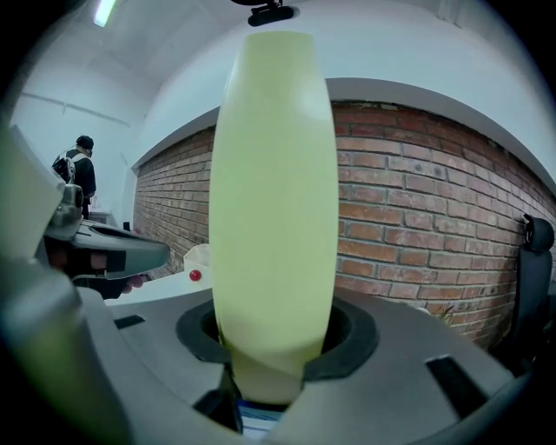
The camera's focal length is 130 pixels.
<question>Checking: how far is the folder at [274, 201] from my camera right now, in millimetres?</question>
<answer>54</answer>
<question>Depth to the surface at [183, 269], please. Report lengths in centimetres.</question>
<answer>73.9</answer>
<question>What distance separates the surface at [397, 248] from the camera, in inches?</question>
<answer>12.7</answer>
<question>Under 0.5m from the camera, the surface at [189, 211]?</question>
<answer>No</answer>
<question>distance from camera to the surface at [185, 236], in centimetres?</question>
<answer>71.5</answer>
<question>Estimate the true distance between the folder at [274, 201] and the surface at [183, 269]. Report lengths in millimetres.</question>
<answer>993</answer>
